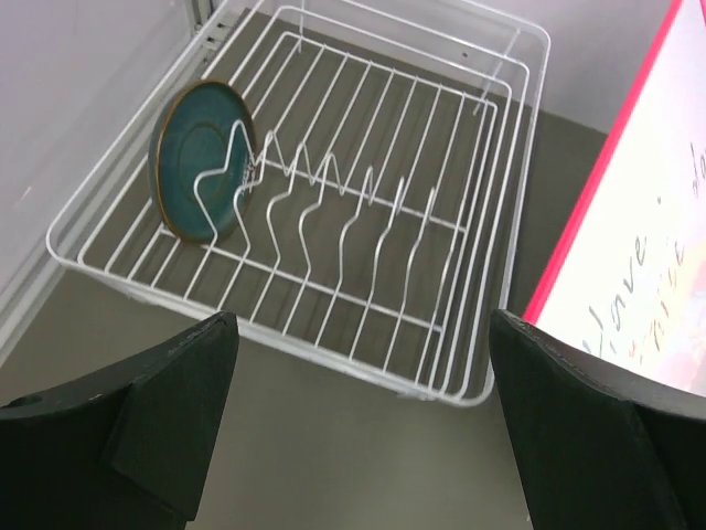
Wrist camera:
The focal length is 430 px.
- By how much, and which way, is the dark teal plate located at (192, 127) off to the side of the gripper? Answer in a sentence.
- To be in line with the dark teal plate, the fingertips should slide 5.4 inches left.
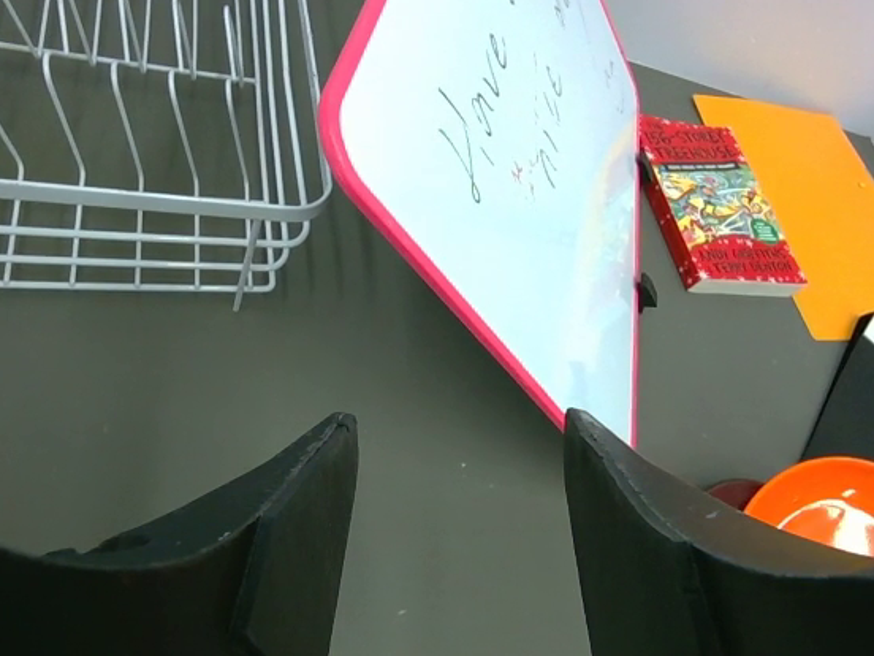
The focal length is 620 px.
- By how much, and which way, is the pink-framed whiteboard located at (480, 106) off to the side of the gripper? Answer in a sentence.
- To be in line with the pink-framed whiteboard, the fingertips should slide 0.4 inches right.
